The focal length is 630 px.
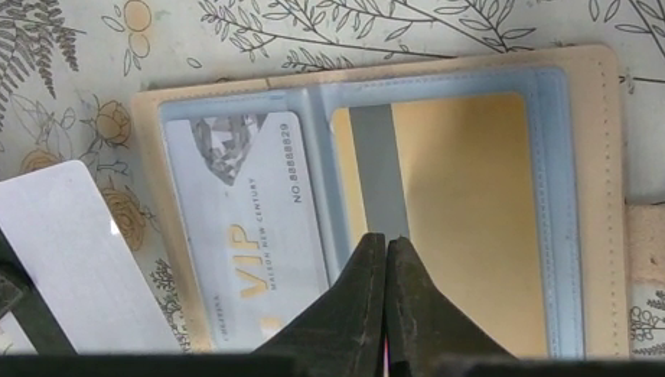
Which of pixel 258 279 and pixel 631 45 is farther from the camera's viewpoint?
pixel 258 279

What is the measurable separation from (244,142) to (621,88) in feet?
0.36

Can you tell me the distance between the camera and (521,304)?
0.16m

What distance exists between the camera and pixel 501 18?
6.09 inches

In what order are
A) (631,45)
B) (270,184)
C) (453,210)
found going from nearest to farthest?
(631,45) < (453,210) < (270,184)

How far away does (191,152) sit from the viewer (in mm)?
211

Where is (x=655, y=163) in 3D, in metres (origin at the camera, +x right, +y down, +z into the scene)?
(0.079, -0.006, 0.145)

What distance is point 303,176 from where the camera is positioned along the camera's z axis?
0.19 meters

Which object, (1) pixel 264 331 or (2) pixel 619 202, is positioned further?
(1) pixel 264 331

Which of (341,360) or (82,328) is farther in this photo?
(82,328)

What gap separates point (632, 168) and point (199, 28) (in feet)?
0.46

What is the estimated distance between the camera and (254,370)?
34mm

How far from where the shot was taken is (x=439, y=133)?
6.37 inches

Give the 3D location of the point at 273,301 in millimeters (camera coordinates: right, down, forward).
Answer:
(-19, 37, 211)

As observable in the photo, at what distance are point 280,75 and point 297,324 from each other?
117 mm

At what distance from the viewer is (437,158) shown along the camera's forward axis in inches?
6.46

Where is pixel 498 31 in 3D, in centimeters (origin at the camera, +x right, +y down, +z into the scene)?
(4.3, -4.0, 15.6)

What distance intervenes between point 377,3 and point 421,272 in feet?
0.28

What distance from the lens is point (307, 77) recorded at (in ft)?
0.61

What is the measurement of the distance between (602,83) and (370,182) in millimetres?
67

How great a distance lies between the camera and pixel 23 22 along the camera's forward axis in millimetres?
253

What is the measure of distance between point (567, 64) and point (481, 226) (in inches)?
1.85

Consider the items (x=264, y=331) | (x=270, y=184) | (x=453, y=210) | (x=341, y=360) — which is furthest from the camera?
(x=264, y=331)
